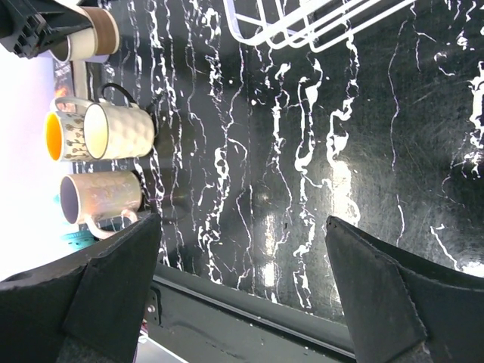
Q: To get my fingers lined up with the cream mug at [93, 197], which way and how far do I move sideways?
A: left 246 millimetres
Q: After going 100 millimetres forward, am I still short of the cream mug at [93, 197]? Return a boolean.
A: true
